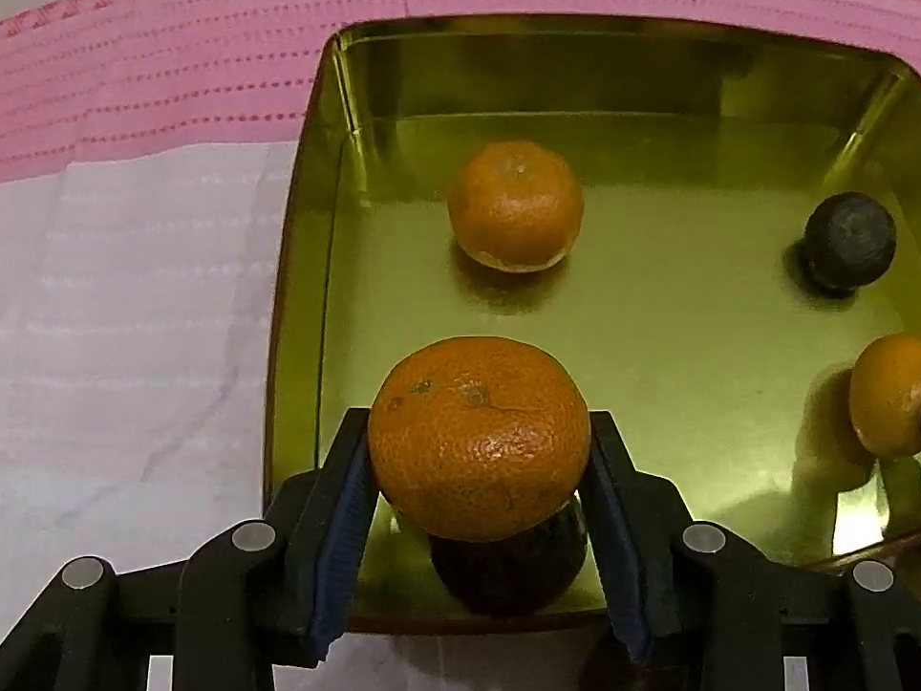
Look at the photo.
Tell me the move, in the camera's own directions (left/right, up/down, forward/back), that brings the small tangerine @ (517, 206) to where the large tangerine @ (479, 435) is. I need it in centimetres. Count left and up and forward as positive.
(1.2, -4.6, -7.3)
Could you check if the dark fruit @ (848, 237) is to the left or right of the large tangerine @ (479, 435) in this image?
right
With respect to the picture, does the dark fruit @ (848, 237) head down or up to reach the large tangerine @ (479, 435)?
down
Does the small tangerine @ (517, 206) measure wider than 9 cm? Write 1 for yes and 0 for no.
0
does moving the large tangerine @ (479, 435) to the dark fruit @ (848, 237) mean bringing it closer to the camera or farther from the camera?
farther
